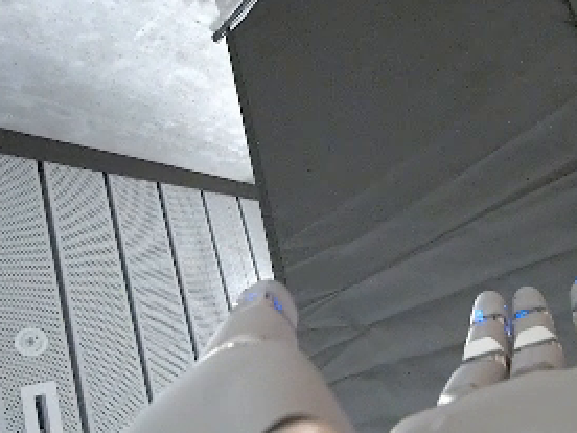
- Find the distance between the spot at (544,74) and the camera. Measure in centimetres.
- 69.3 centimetres or so.
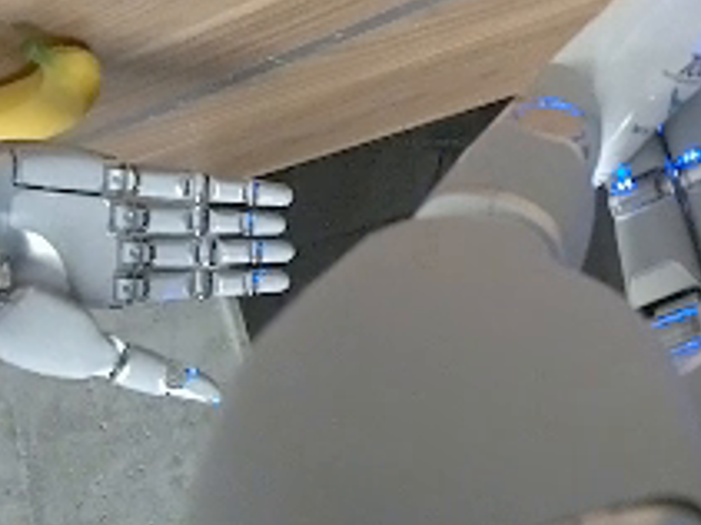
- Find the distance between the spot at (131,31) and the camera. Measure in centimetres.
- 57.7 centimetres or so.
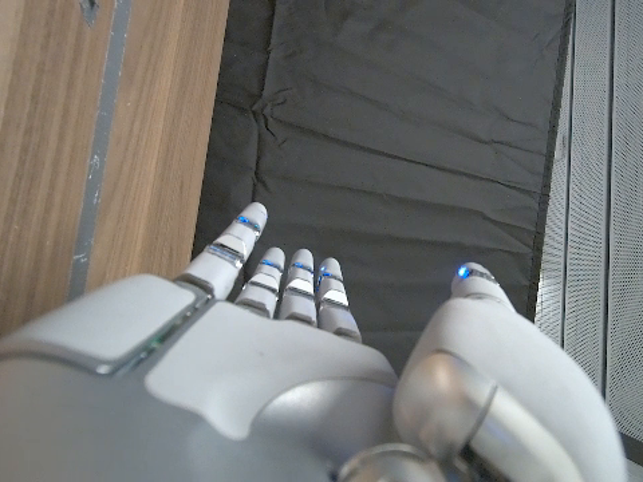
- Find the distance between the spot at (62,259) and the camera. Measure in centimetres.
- 20.1 centimetres or so.
